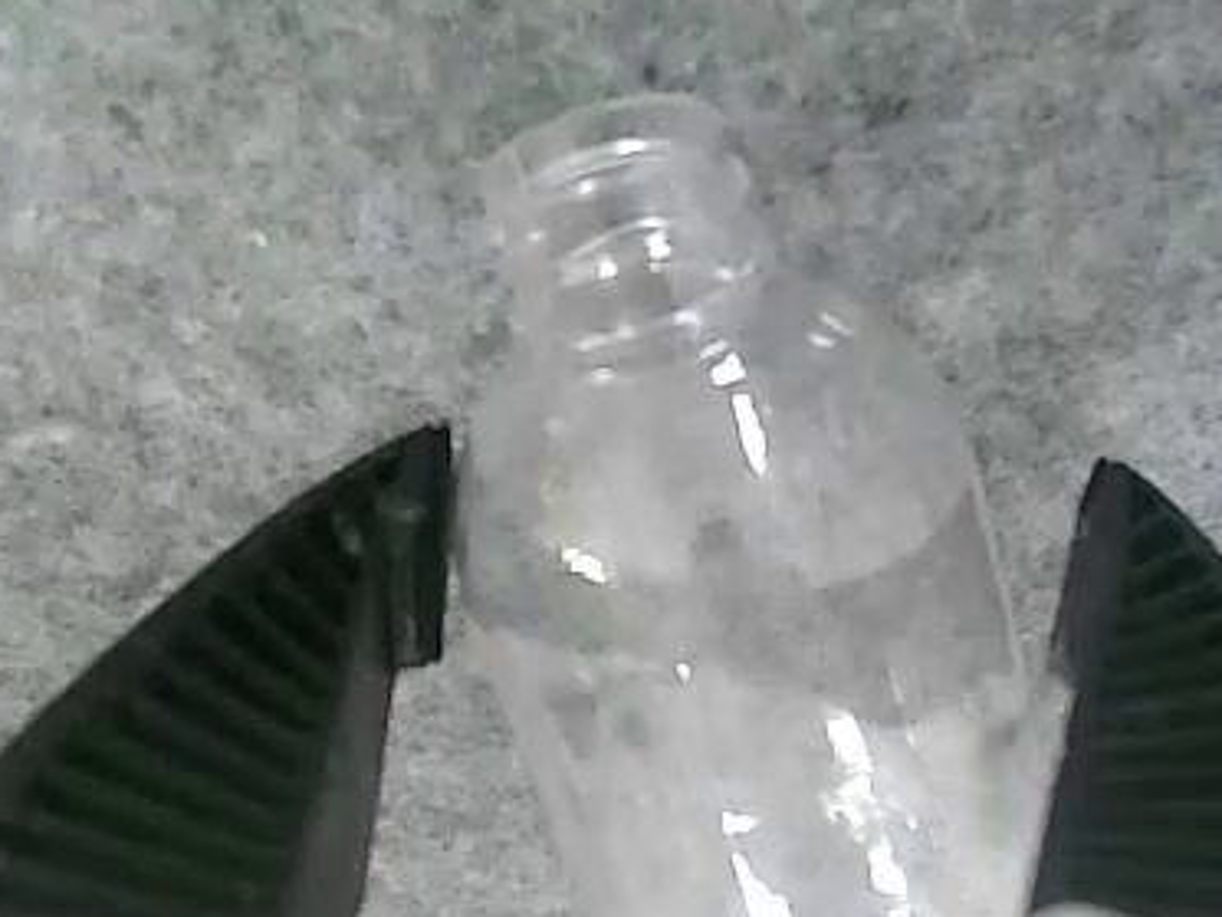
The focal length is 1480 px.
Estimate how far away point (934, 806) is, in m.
0.140
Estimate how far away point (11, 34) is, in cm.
12.4
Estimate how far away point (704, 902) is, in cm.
14.4
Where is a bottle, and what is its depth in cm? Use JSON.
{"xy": [747, 642], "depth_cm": 13.3}
